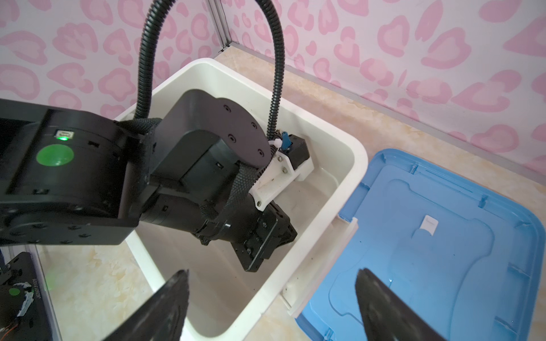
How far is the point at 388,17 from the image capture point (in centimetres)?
34.4

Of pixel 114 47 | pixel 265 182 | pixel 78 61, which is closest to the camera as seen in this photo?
pixel 265 182

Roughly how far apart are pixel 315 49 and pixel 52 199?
0.547 m

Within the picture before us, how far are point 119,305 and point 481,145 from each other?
728 mm

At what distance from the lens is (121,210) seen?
0.422 feet

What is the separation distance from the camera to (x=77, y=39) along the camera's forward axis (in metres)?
0.458

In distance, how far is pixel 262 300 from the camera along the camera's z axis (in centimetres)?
15.4

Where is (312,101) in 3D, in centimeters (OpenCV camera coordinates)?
(10.2, -16.2, 48.0)

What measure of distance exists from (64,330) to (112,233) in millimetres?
389

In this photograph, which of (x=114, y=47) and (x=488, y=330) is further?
(x=114, y=47)

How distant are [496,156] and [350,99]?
0.293 metres

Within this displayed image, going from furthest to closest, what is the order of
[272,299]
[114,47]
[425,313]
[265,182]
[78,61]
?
[114,47]
[78,61]
[425,313]
[265,182]
[272,299]

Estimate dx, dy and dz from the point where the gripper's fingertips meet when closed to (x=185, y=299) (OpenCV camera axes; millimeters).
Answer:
(-40, 7, -4)

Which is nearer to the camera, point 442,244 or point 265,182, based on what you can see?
point 265,182

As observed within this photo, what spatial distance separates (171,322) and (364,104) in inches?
19.52

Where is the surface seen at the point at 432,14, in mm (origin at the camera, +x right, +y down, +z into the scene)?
(256, -234, 304)

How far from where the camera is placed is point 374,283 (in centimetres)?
8.0

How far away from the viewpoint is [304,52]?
0.518 meters

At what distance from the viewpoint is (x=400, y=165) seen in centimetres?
36.2

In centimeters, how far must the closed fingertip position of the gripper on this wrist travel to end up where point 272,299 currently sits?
7.5

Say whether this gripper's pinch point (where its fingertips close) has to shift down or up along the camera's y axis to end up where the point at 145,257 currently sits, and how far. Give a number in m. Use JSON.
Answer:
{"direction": "down", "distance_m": 0.028}

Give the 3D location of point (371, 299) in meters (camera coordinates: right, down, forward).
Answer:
(0.041, 0.050, 0.079)

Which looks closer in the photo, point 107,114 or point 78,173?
point 78,173

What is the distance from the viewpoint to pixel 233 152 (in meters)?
0.118

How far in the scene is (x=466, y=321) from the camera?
0.250 m

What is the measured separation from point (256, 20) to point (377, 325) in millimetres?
682

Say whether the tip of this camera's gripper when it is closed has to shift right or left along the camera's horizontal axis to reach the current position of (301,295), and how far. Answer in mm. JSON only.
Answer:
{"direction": "right", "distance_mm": 26}
